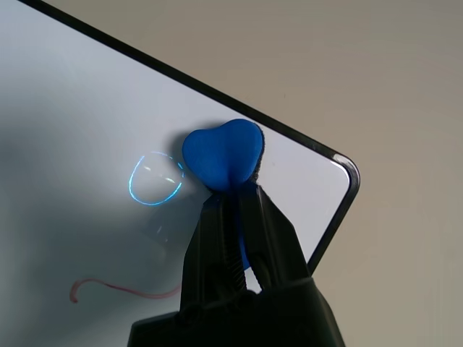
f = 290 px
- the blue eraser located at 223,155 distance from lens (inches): 5.3
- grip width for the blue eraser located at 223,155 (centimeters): 3.7
